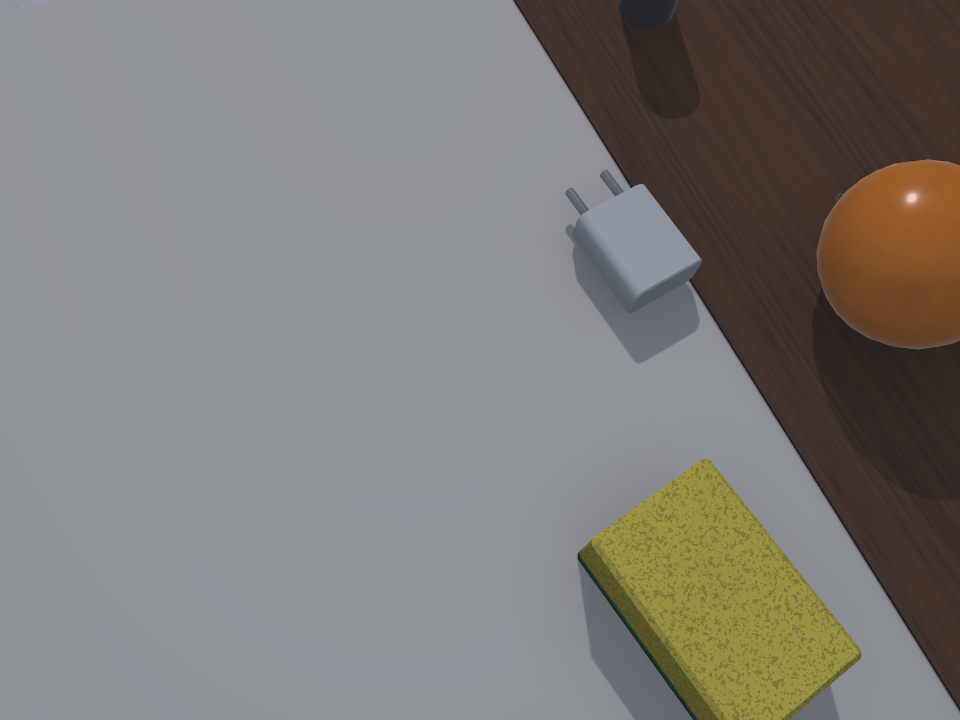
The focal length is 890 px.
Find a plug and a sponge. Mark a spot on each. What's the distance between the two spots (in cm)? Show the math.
Plug: pixel (633, 244), depth ≈ 38.0 cm
Sponge: pixel (717, 603), depth ≈ 31.6 cm
Gap across the image ≈ 13.6 cm
Depth gap = 38.0 − 31.6 = 6.4 cm
Total distance = √(gap across the image² + depth gap²) = √(13.6² + 6.4²) = 15.0 cm
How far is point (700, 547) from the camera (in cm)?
32.2
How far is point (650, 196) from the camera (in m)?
0.39
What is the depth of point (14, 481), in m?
0.35
